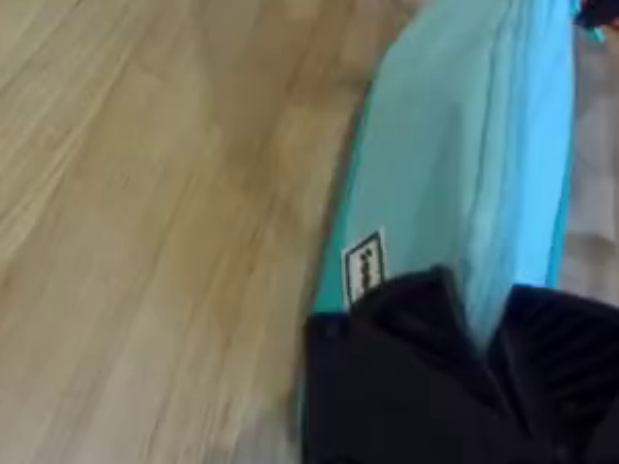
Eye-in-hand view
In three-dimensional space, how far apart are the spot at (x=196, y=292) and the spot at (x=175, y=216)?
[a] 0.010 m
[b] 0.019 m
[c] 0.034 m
c
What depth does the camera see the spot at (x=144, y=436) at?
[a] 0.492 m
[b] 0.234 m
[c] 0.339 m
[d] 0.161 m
b
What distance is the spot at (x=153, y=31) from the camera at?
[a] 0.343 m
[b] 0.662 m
a
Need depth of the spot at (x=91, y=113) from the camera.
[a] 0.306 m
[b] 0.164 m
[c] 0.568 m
a
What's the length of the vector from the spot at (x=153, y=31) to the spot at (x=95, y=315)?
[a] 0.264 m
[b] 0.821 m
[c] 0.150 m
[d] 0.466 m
c
